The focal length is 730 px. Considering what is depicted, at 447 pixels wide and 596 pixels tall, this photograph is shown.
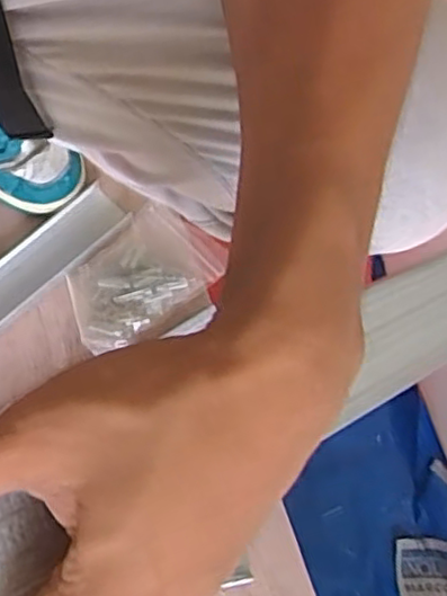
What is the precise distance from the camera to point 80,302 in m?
0.650

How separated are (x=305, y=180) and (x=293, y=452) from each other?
0.255ft

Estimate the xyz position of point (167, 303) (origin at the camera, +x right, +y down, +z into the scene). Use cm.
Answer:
(-5.2, 0.5, 65.7)

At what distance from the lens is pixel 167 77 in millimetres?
320

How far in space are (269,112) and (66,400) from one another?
0.374ft

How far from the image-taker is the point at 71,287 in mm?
653

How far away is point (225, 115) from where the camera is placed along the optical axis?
315mm

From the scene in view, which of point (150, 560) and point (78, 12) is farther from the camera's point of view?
point (78, 12)

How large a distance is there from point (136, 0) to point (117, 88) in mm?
39

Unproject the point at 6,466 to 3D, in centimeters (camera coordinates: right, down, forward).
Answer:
(-5.8, 4.5, 19.0)

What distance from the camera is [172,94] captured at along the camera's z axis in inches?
12.67

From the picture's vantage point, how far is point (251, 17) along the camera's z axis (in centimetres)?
25.7

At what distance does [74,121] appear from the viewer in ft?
1.191

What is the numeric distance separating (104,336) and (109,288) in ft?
0.144

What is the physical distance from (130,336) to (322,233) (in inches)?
17.86

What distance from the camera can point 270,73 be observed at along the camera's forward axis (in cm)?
24.4

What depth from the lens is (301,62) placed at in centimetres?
23.3

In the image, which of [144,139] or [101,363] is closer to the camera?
[101,363]

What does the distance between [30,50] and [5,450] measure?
0.219 m

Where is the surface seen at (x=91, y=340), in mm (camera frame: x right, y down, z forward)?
(-118, 38, 642)

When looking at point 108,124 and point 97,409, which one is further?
point 108,124
